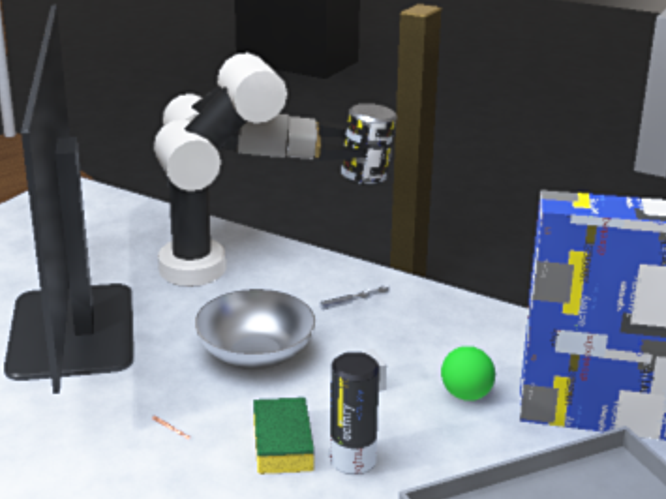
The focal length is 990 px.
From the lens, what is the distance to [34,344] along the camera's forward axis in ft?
4.377

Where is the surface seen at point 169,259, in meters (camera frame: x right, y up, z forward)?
(-0.248, -0.015, 1.496)

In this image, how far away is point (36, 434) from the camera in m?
1.186

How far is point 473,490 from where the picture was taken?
112.0 cm

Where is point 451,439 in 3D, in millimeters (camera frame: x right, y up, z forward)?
(136, -222, 1199)

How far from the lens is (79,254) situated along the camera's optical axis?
1298 mm

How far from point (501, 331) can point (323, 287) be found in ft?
0.884

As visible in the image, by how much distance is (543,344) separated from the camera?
46.33 inches

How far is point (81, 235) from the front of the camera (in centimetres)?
128.6

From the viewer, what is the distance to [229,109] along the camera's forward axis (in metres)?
1.410

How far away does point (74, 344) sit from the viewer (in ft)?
4.385

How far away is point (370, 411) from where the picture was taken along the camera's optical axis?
110.2cm

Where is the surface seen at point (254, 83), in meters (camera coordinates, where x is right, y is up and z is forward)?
(-0.113, 0.235, 1.389)
